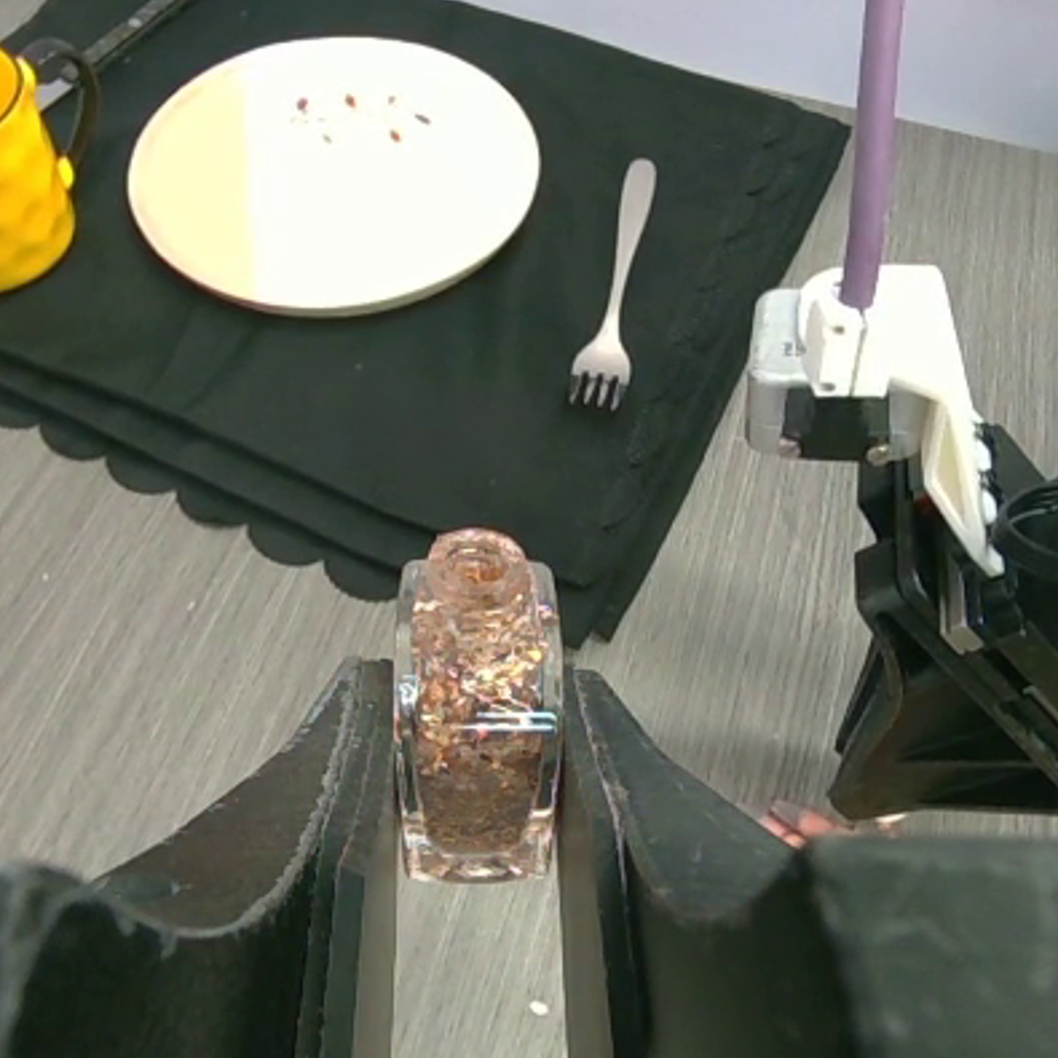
Length of the glitter polish bottle located at (x=480, y=622) (longest side)? Answer: Around 4.4 cm long.
I need the width of the glitter polish bottle located at (x=480, y=622). Answer: I'd estimate 1.9 cm.
